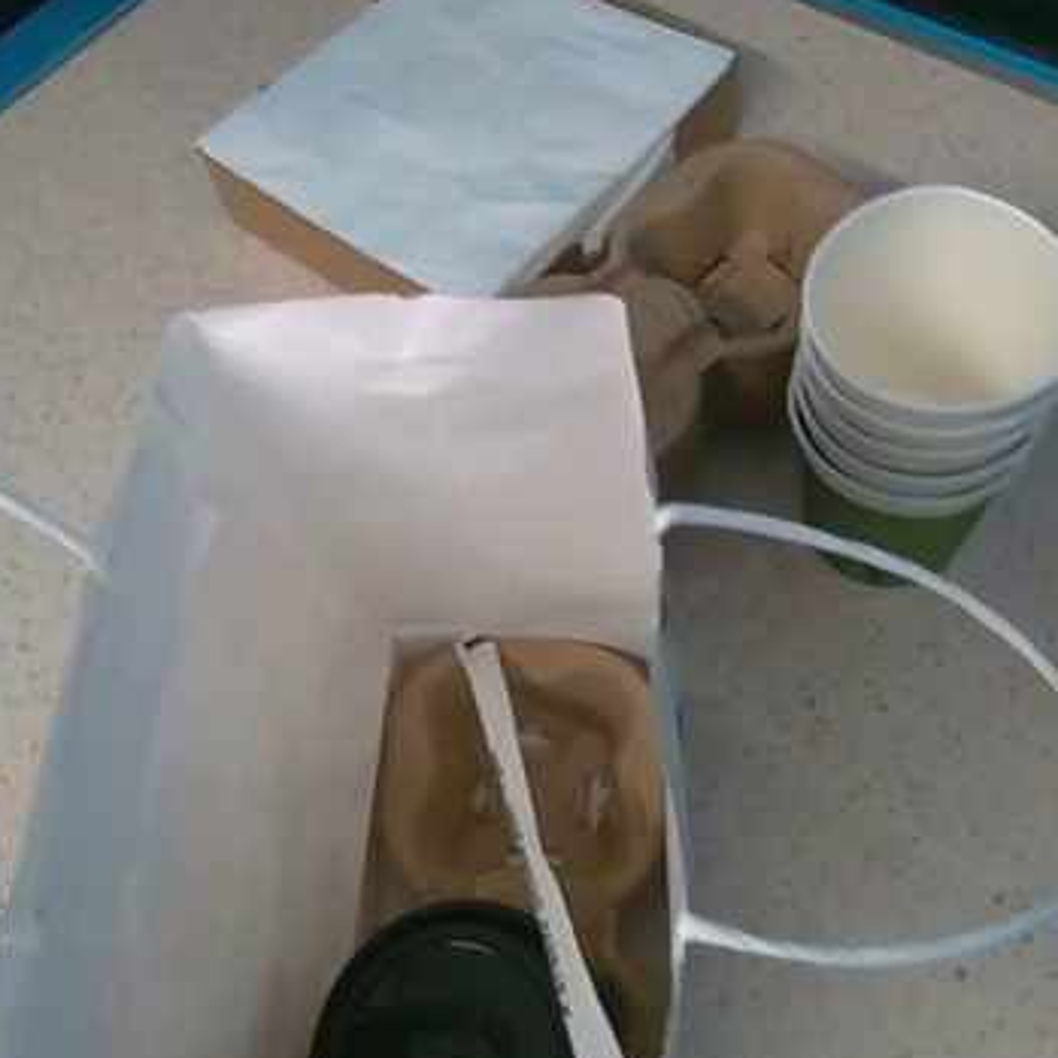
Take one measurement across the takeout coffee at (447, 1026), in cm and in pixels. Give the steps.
Actual size: about 6.9 cm
Opposite edges: (319, 1026), (565, 1026)
Apparent size = 565 - 319 = 246 px
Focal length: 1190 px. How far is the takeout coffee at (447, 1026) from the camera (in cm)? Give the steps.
Distance from the camera = focal length * actual size / apparent size = 1190 * 6.9 / 246 = 33.4 cm
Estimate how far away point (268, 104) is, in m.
0.635
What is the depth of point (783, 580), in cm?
51.8
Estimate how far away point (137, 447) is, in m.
0.288
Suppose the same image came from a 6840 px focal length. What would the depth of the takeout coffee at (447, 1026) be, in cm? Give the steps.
Distance from the camera = focal length * actual size / apparent size = 6840 * 6.9 / 246 = 191.9 cm
